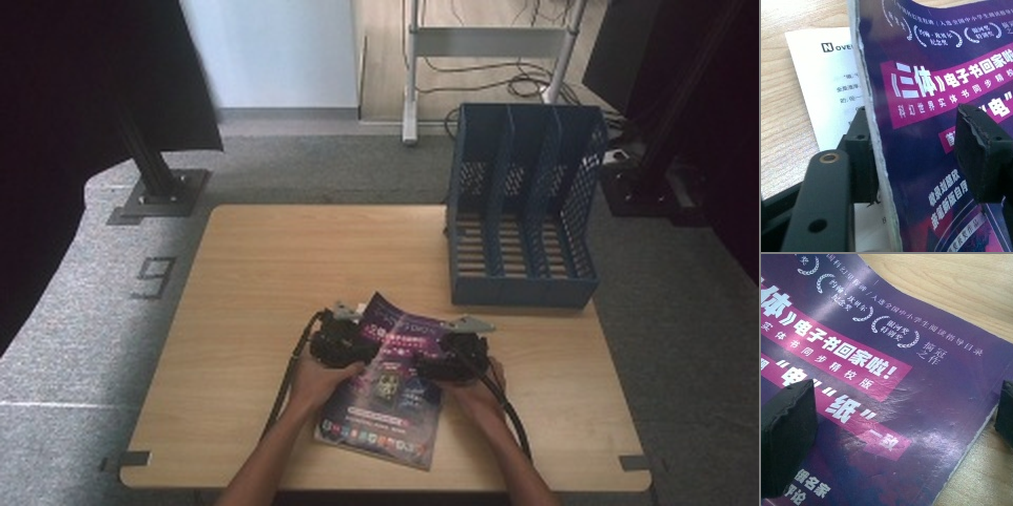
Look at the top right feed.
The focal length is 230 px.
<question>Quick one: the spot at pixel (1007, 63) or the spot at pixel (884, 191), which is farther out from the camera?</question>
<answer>the spot at pixel (1007, 63)</answer>
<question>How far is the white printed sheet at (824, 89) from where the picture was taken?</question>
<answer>13.1cm</answer>
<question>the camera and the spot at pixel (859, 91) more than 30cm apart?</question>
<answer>no</answer>
